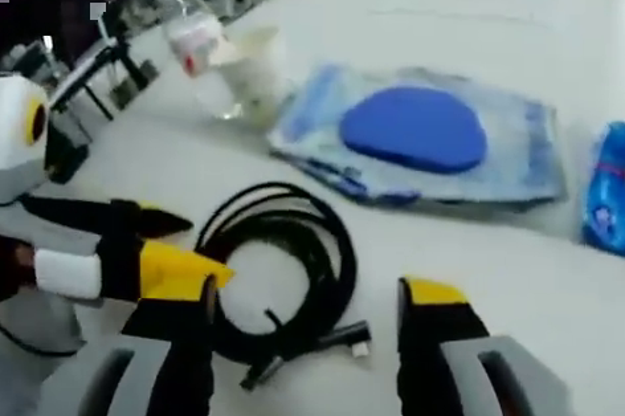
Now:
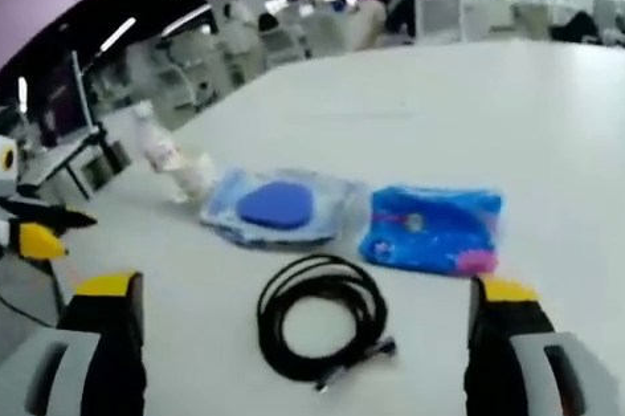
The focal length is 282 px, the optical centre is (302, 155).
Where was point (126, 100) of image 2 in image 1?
[156, 21]
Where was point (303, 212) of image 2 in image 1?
[475, 147]
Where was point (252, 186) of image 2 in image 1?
[359, 93]
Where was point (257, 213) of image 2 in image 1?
[383, 143]
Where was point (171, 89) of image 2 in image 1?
[205, 2]
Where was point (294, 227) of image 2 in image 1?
[461, 171]
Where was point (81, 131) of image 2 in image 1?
[96, 45]
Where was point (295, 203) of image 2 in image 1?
[453, 128]
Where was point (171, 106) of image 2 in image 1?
hidden
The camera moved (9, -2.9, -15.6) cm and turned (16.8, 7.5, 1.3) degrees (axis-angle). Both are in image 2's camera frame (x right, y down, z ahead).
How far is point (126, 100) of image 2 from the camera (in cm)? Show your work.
Same point in image 1: (156, 21)
Lens distortion: too large to triangulate
Depth by eye ≈ 414.8 cm
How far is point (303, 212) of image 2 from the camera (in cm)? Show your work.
Same point in image 1: (475, 147)
Lens distortion: too large to triangulate
Depth by eye ≈ 32.3 cm
